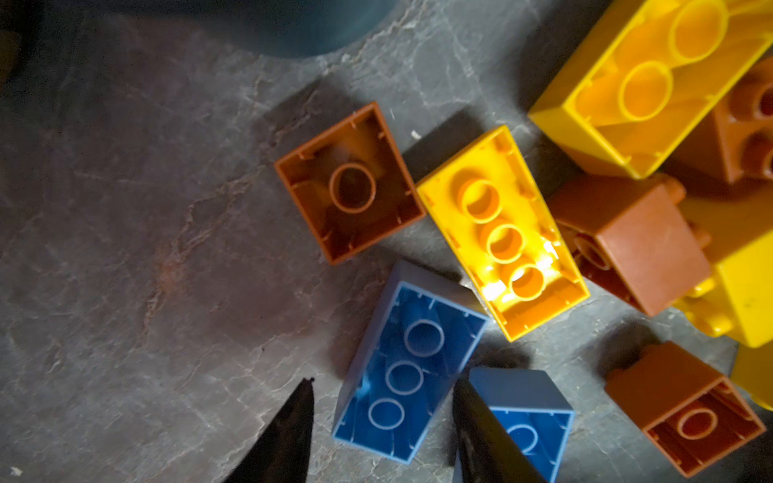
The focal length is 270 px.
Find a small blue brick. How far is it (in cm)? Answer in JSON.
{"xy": [428, 323], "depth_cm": 9.5}
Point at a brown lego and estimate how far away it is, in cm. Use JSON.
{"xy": [366, 198], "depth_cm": 8.3}
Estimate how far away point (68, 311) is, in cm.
11.3
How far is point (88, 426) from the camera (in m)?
0.129
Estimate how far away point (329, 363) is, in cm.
11.9
